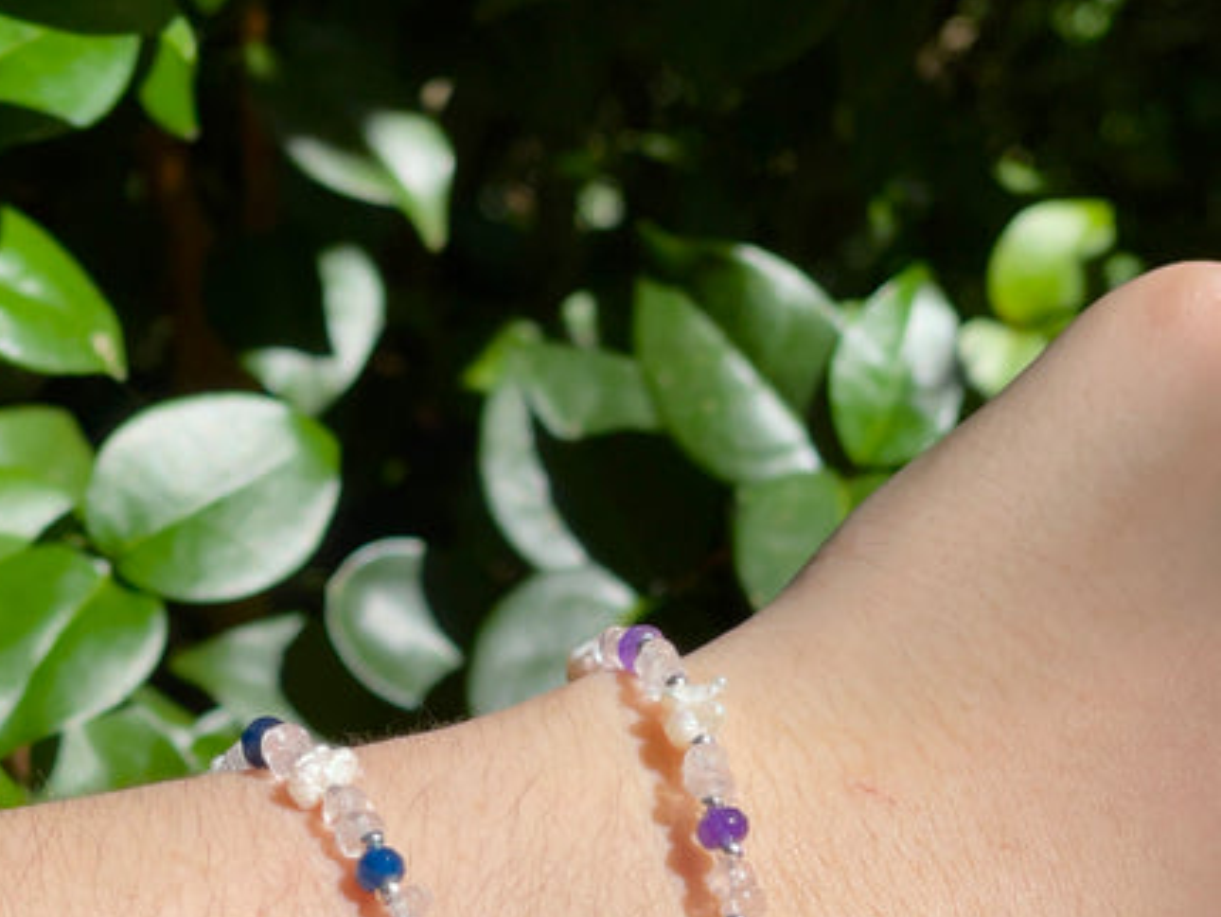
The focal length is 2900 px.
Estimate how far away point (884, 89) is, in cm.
44.3
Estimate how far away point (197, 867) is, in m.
0.286
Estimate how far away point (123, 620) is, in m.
0.345
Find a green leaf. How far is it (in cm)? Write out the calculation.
Pixel: (214, 495)
Endpoints: (86, 523), (336, 469)
Span in pixels = √((336 - 86)² + (523 - 469)²) = 256 px
True span ≈ 3.1 cm
Distance from the camera = focal length · true span / span in pixels = 2900 · 3.1 / 256 = 35.1 cm
